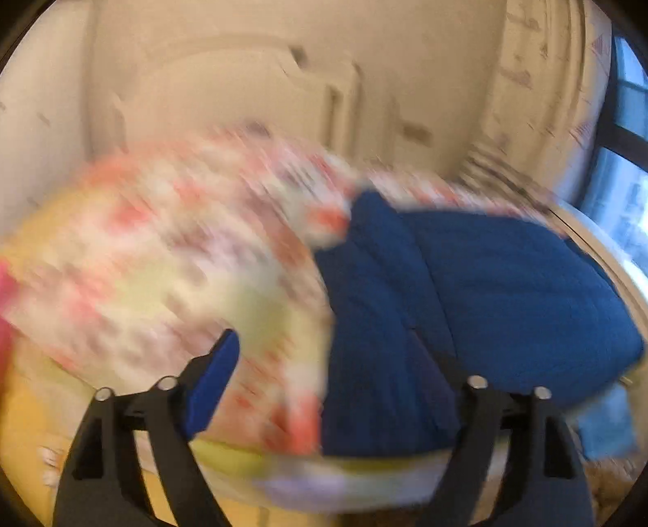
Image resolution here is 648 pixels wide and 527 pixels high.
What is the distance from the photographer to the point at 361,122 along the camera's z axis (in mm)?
1132

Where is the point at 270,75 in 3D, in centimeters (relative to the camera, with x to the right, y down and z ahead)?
(-25.8, -91.9, 96.6)

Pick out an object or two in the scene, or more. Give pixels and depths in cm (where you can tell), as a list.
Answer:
- window (622, 169)
- floral bedspread (169, 251): 20.7 cm
- dark blue garment (467, 292)

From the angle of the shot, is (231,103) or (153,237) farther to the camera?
(231,103)

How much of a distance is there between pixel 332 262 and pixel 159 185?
272 mm

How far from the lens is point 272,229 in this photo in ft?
0.908

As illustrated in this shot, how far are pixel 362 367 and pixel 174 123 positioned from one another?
1.552 m

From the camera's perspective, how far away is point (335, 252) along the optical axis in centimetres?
27.9

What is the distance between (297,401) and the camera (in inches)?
6.09

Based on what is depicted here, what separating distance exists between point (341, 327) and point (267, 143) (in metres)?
0.451

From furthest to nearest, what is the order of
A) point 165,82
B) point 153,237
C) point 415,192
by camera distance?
1. point 165,82
2. point 415,192
3. point 153,237

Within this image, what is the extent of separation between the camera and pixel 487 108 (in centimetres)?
84.6

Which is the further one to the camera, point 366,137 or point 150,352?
point 366,137

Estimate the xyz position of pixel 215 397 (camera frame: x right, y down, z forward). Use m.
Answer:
(-0.040, 0.050, 0.078)

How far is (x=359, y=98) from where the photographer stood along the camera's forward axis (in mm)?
1056

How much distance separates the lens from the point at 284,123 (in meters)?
1.122

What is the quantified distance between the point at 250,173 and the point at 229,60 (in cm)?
110.9

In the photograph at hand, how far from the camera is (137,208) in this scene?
245 mm
